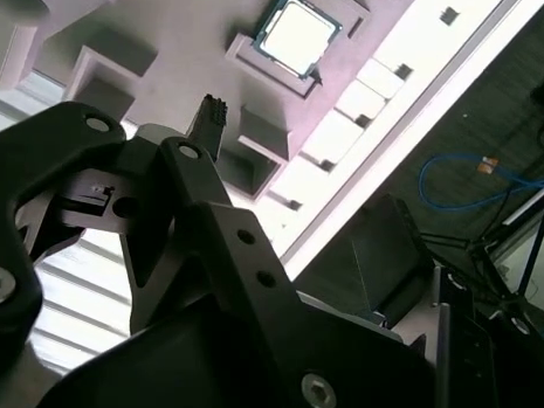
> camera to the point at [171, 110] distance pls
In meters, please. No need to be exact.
0.29 m
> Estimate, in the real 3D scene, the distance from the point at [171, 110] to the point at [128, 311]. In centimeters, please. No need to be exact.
20 cm
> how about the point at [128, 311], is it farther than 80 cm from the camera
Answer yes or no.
no
